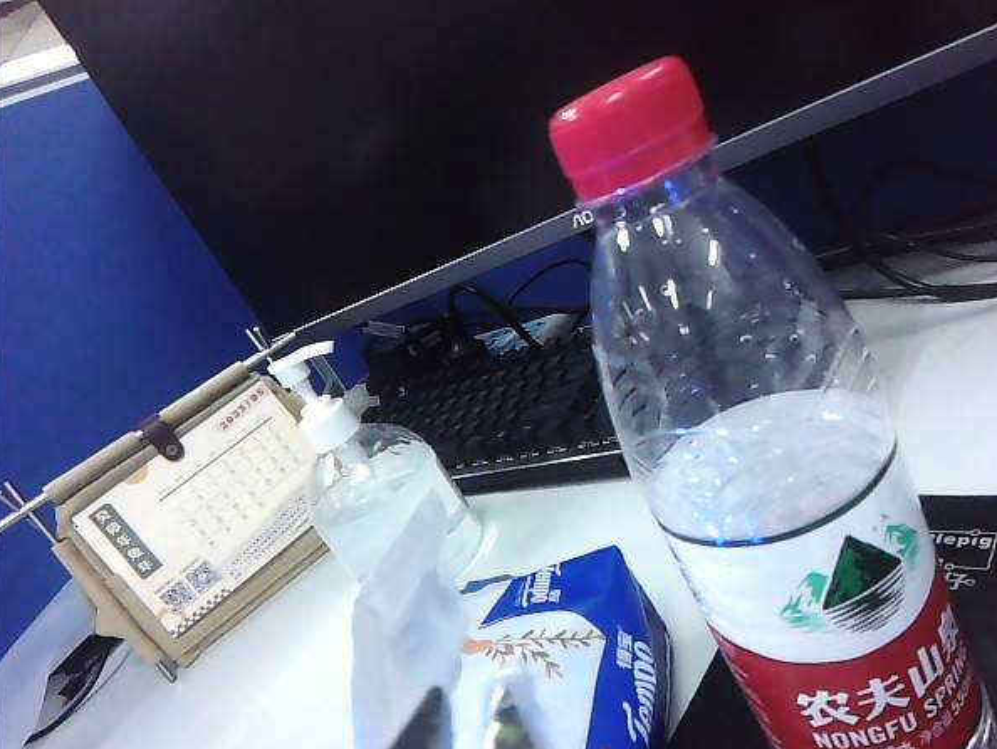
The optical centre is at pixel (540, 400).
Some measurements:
[request] What move, in cm along the camera axes (x forward, y right, z up), would bring the gripper's fingertips exactly to the bottle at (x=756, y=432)?
[reply] (6.6, 5.5, 3.0)
